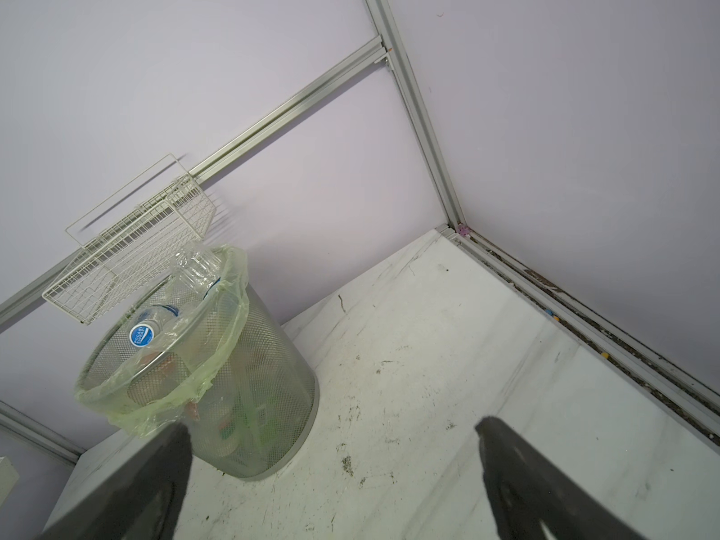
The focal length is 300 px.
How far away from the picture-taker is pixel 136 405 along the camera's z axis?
12.49 inches

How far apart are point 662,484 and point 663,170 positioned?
0.27 meters

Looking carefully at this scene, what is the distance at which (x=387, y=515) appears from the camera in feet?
1.25

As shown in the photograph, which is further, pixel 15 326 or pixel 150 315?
pixel 15 326

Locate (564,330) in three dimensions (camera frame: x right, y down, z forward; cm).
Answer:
(27.6, 7.7, 44.8)

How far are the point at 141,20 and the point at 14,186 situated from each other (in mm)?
372

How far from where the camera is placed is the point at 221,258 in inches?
17.94

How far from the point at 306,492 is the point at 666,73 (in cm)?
56.9

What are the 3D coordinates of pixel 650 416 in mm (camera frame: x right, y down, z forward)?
(295, 140, 346)

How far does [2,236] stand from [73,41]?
38.2 cm

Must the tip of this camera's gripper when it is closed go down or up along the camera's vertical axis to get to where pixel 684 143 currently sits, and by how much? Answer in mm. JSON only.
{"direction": "up", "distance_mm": 141}

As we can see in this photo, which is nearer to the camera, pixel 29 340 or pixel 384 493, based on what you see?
pixel 384 493

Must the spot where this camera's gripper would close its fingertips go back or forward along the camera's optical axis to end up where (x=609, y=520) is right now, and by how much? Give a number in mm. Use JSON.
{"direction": "back", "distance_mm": 33}

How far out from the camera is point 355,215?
28.11 inches

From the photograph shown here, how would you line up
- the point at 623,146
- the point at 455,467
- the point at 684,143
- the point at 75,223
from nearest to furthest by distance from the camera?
the point at 684,143
the point at 623,146
the point at 455,467
the point at 75,223

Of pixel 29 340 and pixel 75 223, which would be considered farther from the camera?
pixel 29 340

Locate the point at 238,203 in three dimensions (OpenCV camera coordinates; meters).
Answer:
(-0.264, -0.135, 0.630)

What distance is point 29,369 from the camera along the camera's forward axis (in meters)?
0.66

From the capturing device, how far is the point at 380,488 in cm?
40.6

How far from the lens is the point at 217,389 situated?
1.221 feet

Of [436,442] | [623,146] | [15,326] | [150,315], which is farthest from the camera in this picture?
[15,326]

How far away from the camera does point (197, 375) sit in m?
0.33

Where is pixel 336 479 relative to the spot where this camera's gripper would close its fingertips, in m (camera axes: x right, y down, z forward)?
(-0.025, 0.229, 0.340)

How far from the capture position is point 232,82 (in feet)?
1.73

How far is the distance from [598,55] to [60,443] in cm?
128.9

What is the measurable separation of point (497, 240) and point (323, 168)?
39.3cm

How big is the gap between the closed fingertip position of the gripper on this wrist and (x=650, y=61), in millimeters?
340
